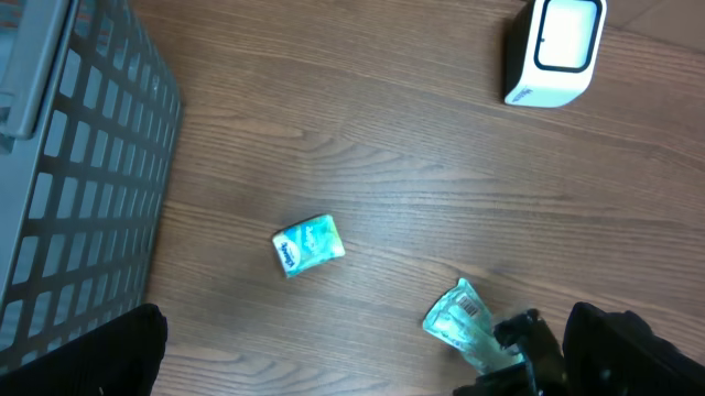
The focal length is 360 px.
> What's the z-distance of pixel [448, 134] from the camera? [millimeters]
About 471 mm
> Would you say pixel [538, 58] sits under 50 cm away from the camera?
Yes
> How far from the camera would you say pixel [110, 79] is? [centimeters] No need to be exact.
About 25 cm
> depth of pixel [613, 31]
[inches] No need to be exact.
About 20 in
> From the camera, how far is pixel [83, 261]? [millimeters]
About 257 mm
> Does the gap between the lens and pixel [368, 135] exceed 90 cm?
No
